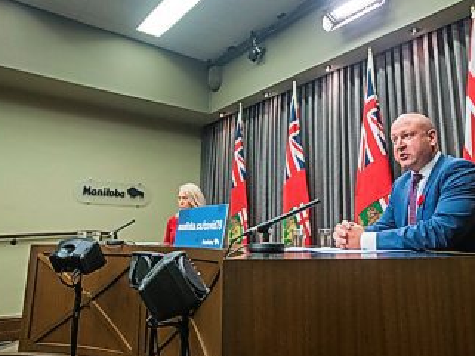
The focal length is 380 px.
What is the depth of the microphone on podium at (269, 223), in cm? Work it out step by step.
Edge pixels: (234, 240), (319, 202)
True size ≈ 28.5 cm
Size in pixels = √((319 - 234)² + (240 - 202)²) = 93 px
Distance = focal length × true size / size in pixels = 380 × 28.5 / 93 = 116.5 cm
